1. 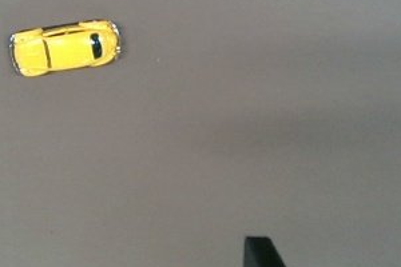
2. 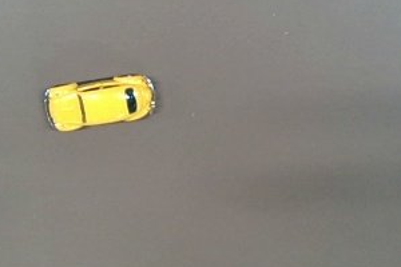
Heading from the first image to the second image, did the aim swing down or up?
up
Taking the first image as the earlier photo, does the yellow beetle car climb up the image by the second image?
no
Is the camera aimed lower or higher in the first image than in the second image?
lower
